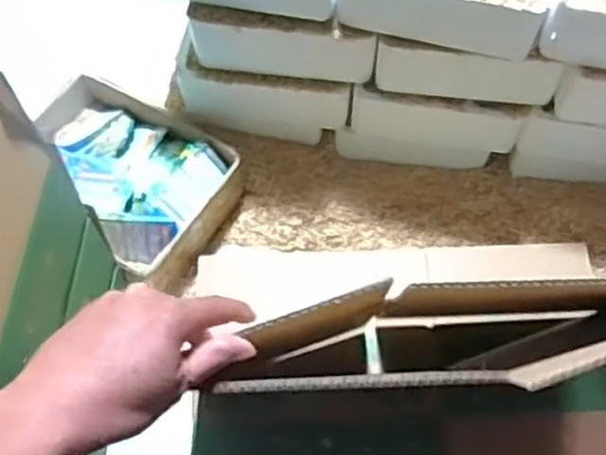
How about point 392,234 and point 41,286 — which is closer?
point 41,286

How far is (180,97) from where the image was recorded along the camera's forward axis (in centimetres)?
79.3

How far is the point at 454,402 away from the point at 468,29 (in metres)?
0.354

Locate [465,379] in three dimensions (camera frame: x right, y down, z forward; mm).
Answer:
(107, 99, 456)

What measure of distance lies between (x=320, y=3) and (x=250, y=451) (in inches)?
16.77

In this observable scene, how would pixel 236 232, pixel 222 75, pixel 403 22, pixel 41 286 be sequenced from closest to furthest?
pixel 41 286, pixel 403 22, pixel 222 75, pixel 236 232

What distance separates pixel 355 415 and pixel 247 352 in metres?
0.256

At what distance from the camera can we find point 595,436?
0.694 m

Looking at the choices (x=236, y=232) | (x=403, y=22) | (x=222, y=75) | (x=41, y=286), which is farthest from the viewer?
(x=236, y=232)

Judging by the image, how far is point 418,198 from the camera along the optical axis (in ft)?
2.665

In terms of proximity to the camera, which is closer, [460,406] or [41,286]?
[41,286]

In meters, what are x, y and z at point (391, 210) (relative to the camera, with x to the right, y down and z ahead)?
(0.103, -0.019, 0.809)

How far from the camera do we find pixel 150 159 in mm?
800

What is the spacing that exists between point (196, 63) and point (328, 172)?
7.64 inches

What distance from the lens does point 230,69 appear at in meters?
0.725

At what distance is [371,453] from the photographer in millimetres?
679

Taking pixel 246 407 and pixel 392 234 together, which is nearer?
pixel 246 407

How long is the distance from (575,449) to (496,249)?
8.82 inches

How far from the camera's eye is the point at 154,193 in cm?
75.4

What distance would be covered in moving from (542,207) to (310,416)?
1.183 feet

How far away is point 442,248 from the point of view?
2.611ft

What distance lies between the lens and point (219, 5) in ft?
2.187

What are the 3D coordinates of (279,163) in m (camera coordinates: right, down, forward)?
(-0.025, -0.073, 0.807)
